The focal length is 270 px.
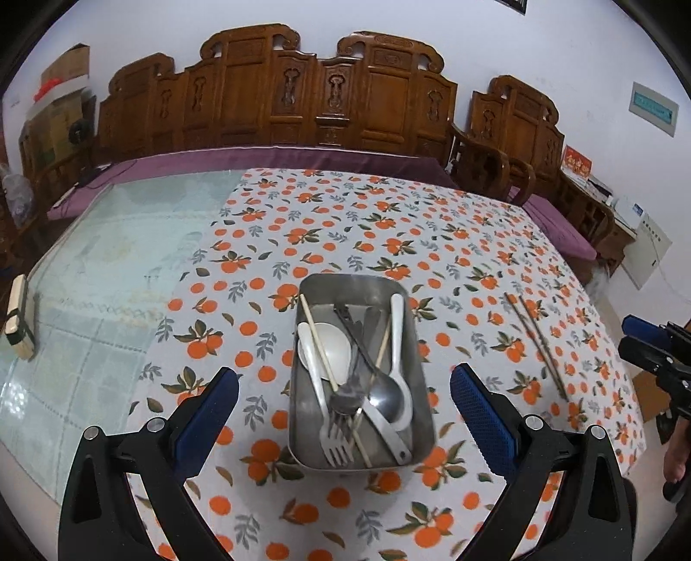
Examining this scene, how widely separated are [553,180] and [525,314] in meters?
1.482

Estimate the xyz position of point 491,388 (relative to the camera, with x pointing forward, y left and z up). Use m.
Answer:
(0.281, -0.183, -0.119)

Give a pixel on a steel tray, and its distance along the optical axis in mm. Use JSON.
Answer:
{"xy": [353, 278], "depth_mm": 312}

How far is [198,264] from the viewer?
1.191 feet

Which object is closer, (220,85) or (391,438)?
(391,438)

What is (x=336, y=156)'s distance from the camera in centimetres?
103.0

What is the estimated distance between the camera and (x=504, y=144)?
1.109 metres

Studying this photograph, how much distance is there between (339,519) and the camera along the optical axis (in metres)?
0.174

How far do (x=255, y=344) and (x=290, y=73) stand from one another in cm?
128.2

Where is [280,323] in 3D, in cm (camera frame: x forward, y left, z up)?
(31.4, 7.8, -3.6)

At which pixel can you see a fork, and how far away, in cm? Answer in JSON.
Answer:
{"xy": [334, 446], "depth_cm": 22.3}

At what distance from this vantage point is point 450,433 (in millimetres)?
242

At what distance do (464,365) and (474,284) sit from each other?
35.0cm

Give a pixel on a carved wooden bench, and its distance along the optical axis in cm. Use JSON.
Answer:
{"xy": [328, 90], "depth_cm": 98.4}

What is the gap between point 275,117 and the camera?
1040 millimetres

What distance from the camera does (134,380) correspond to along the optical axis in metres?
0.232

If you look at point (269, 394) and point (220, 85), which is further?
point (220, 85)

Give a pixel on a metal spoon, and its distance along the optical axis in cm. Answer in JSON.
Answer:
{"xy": [384, 395], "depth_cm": 25.2}

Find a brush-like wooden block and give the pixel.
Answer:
[19,319]

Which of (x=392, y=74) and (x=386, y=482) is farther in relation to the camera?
(x=392, y=74)

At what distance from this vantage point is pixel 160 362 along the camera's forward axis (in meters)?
0.252

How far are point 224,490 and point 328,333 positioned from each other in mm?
199
